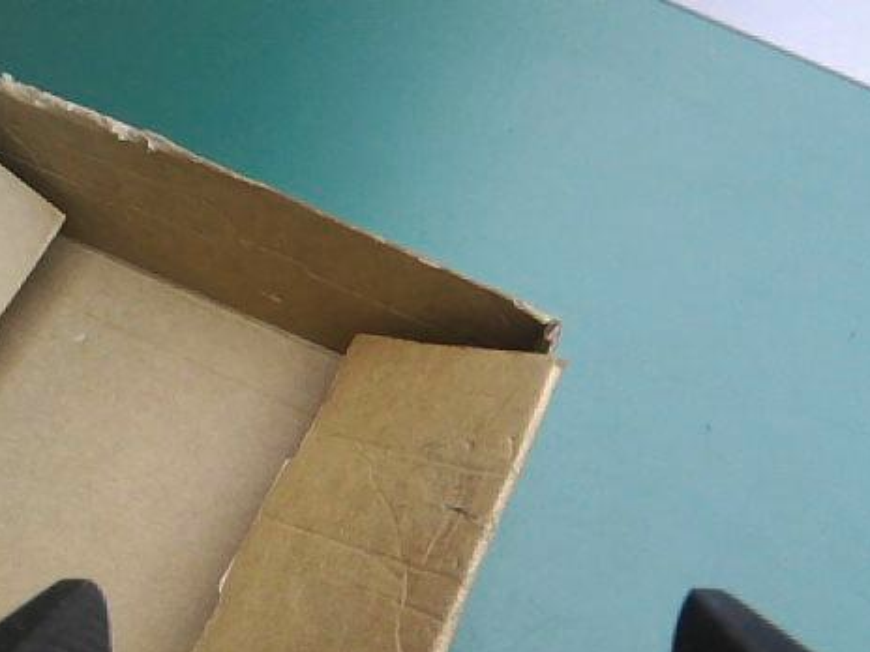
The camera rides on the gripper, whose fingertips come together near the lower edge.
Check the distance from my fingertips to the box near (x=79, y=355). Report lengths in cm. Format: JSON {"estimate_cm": 32.6}
